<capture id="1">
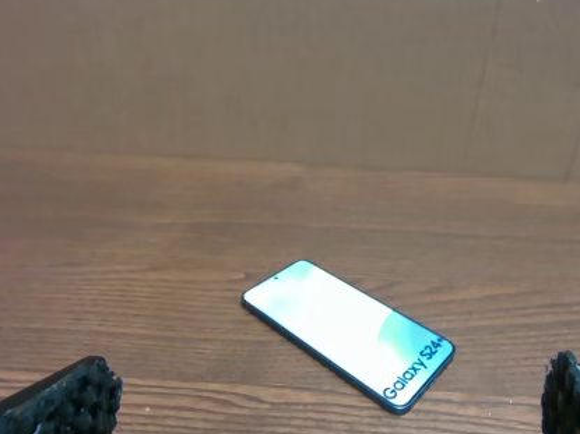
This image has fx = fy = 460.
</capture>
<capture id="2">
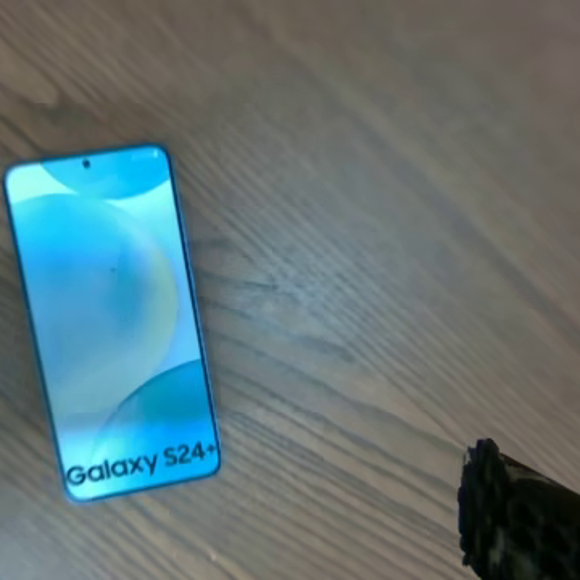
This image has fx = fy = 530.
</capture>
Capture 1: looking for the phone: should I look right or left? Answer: right
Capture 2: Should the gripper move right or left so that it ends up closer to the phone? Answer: left
